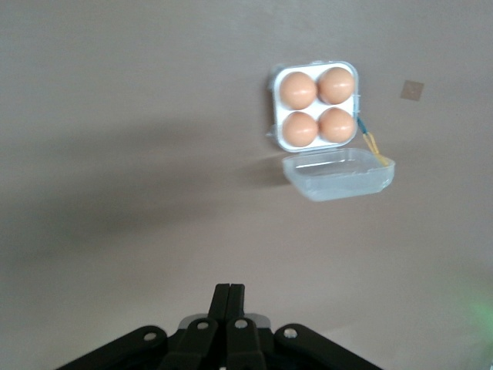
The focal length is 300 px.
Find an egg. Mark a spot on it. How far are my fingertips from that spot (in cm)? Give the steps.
Where the fingertips would meet: pixel (230, 301), depth ≈ 16.4 cm
Egg: pixel (298, 88), depth ≈ 32.9 cm
Ahead = object depth − fingertip depth = 32.9 − 16.4 = 16.5 cm
Right of the fingertips ≈ 6.5 cm
Down from the fingertips ≈ -17.3 cm
Distance = √(ahead² + right² + down²) = √(16.5² + 6.5² + (-17.3)²) = 24.8 cm
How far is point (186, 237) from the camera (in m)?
0.434
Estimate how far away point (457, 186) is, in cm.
46.8
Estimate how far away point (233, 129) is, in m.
0.388
